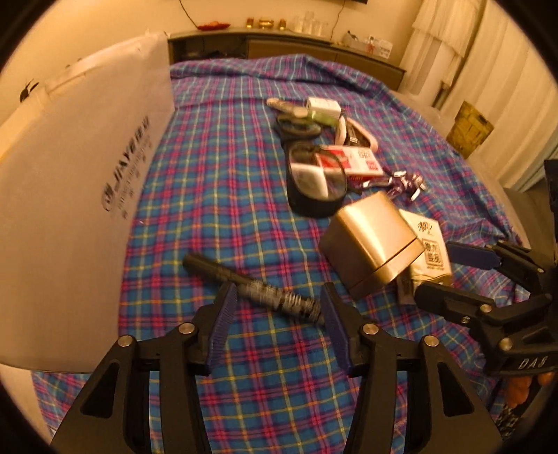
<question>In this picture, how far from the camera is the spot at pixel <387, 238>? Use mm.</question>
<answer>Approximately 115 mm.</answer>
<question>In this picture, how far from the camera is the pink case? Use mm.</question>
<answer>I can't see the pink case here.</answer>
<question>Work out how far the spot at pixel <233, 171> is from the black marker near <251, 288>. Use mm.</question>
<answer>Close to 110 mm.</answer>
